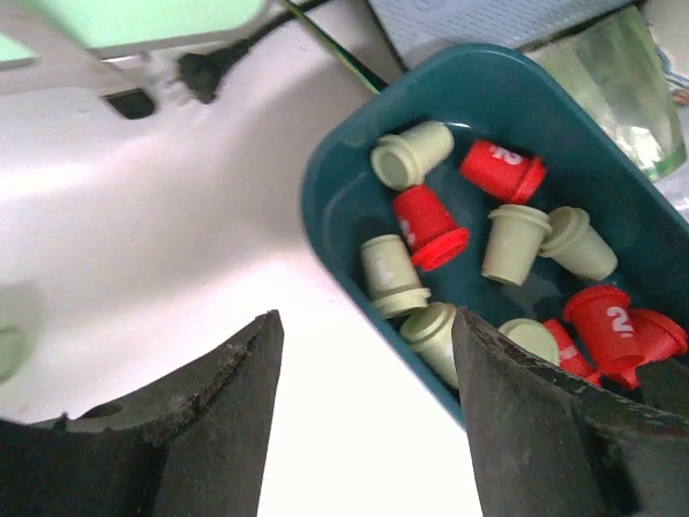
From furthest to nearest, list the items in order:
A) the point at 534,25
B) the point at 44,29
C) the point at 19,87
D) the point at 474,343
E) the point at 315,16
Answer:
the point at 315,16 > the point at 534,25 > the point at 19,87 > the point at 44,29 > the point at 474,343

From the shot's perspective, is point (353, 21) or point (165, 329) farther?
point (353, 21)

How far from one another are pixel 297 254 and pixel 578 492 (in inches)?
8.35

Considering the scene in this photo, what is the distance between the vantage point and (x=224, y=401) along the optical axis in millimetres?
83

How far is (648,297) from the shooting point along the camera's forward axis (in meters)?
0.288

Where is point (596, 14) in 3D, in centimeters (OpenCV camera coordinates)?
(14.7, -14.3, 26.2)

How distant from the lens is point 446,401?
0.662 ft

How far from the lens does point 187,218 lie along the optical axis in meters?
0.259

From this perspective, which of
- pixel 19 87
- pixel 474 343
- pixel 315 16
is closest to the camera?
pixel 474 343

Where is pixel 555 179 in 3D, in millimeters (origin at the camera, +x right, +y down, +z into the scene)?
(130, -49, 277)

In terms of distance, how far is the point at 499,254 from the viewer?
261 millimetres

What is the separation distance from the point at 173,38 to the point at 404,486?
0.882 feet

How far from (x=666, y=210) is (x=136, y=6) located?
29.0 cm

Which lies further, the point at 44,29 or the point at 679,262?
the point at 679,262

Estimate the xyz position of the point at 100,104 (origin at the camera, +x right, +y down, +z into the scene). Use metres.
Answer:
(-0.144, -0.091, 0.263)

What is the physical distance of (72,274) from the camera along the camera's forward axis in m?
0.245

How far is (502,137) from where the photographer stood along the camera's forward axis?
0.283 meters

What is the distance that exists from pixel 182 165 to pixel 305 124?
0.254 feet

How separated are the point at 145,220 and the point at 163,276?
3.4 cm

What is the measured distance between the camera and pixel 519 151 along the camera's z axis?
283mm

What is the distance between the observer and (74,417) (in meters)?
0.234

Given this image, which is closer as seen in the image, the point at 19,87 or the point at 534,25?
the point at 19,87

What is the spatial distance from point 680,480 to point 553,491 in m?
0.031
